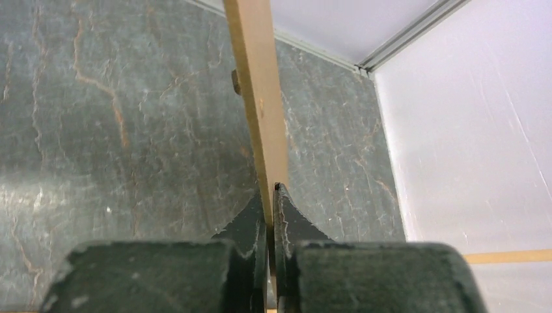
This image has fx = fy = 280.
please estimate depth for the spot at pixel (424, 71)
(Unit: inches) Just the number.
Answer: 25.2
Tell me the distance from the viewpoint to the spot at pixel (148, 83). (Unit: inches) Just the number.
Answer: 15.7
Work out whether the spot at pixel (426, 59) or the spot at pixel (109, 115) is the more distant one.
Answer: spot at pixel (426, 59)
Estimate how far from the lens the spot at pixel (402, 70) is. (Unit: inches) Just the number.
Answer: 27.2
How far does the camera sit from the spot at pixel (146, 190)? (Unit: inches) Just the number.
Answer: 13.7
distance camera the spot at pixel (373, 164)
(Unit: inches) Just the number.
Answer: 23.8
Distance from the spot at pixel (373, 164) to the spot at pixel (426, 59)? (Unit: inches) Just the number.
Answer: 10.9
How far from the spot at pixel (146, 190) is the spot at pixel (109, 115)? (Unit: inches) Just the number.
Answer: 4.2
